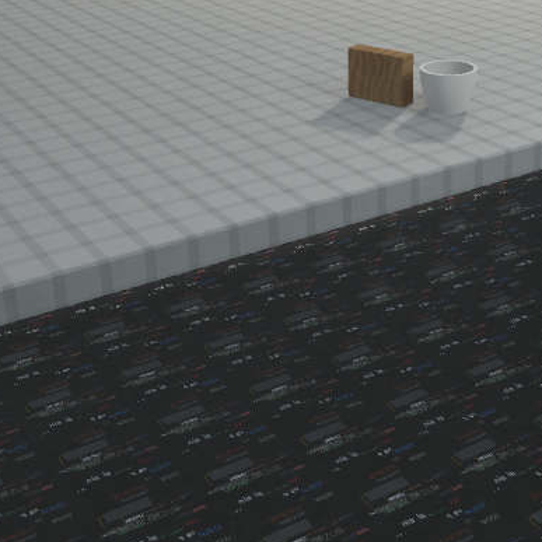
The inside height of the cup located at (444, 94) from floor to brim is 1.6 inches.
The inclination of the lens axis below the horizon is 27°.
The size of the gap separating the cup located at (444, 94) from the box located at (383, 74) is 0.4 inches.
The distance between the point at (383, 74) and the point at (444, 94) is 3.0 inches.
